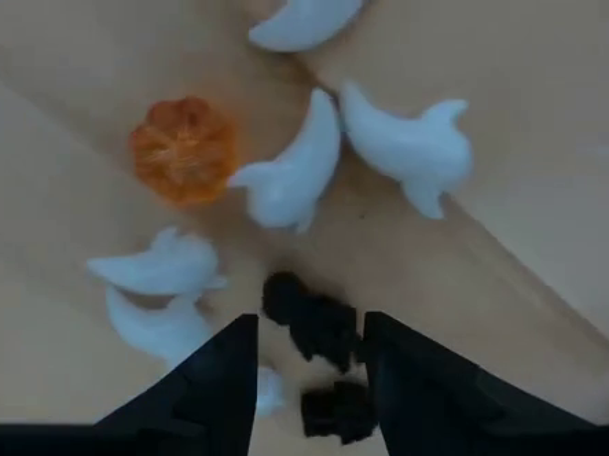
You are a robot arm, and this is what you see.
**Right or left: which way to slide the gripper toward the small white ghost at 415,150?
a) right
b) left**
a

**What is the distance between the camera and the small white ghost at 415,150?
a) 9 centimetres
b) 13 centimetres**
a

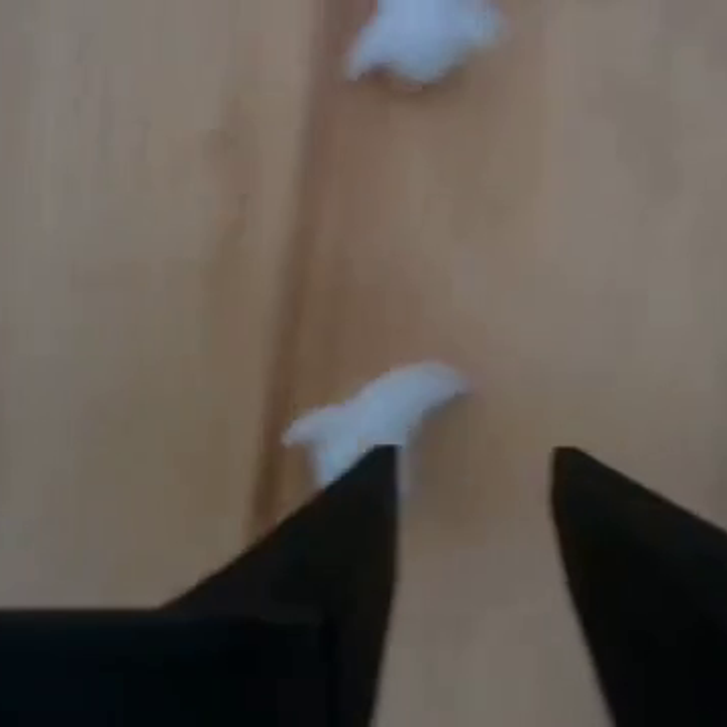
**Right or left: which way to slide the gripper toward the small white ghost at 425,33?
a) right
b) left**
b

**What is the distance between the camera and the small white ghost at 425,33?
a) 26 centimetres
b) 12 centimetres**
b

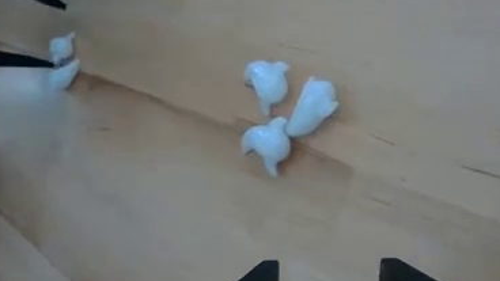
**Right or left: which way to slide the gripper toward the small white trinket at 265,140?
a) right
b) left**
b

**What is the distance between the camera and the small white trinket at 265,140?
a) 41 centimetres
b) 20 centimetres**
b

